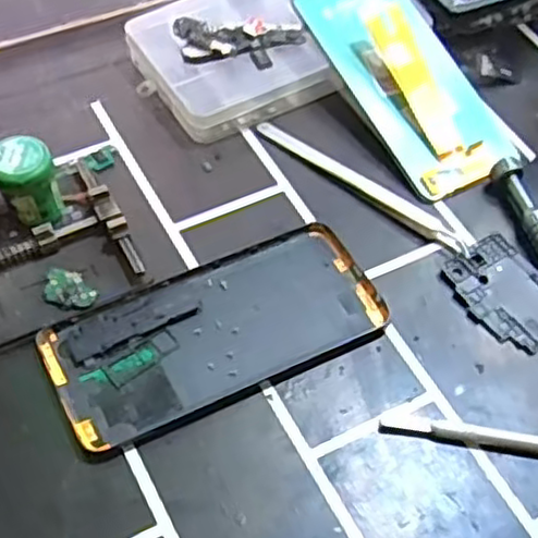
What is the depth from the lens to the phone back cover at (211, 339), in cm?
36.5
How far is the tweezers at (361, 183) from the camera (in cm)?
41.3
